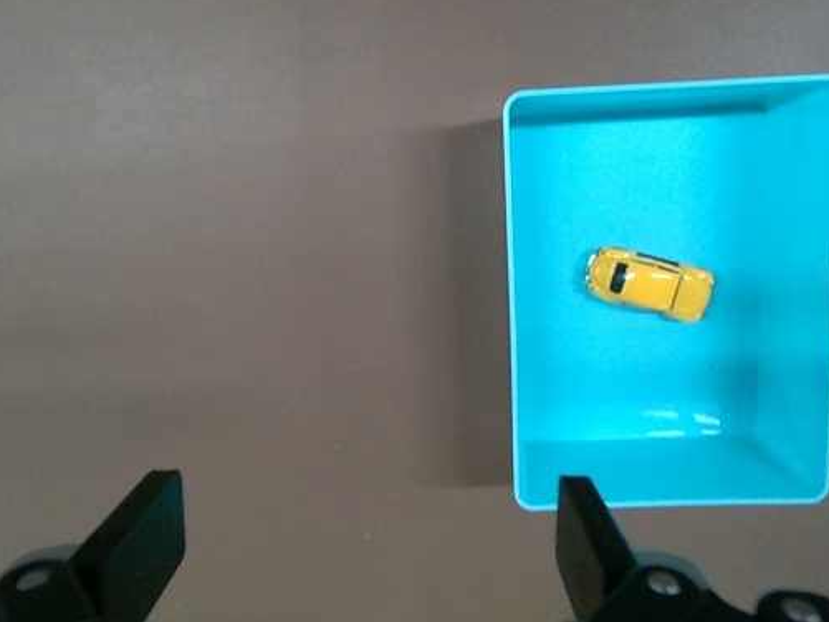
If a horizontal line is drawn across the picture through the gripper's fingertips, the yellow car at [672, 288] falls above it.
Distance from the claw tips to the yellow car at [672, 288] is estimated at 17.0 inches.
